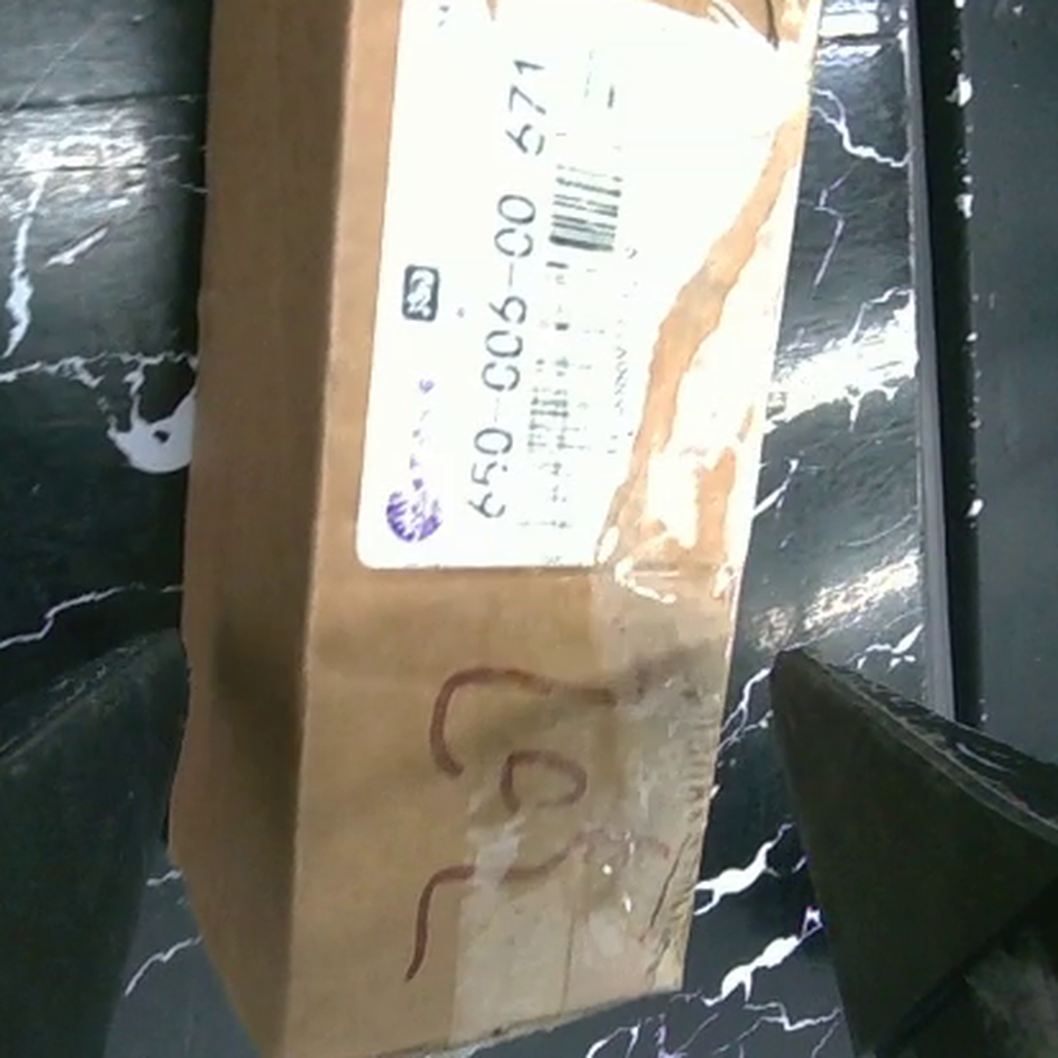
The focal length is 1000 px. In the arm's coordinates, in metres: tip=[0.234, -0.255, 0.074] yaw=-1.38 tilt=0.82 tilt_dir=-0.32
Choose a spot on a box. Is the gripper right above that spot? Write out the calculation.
Box: pixel (508, 144)
Where the gripper would land: (485, 674)
Offset right in the picture ≈ -0.004 m
Offset up in the picture ≈ 0.073 m
Picture right, in the arm's axes = (cos(yaw), sin(yaw)) = (cos(-1.38), sin(-1.38)) = (0.190, -0.982)
Picture up, in the arm's axes = (-sin(yaw), cos(yaw)) = (0.982, 0.190)
Move = offset right × picture right + offset up × picture up = -0.004 × (0.190, -0.982) + 0.073 × (0.982, 0.190) = (0.071, 0.018) m
Goal = tip + move = (0.234, -0.255) + (0.071, 0.018) = (0.305, -0.237) m
Length of the move = √(0.071² + 0.018²) = 0.073 m
Lined up (within 0.02 m)? 0.073 ≥ 0.02, so no
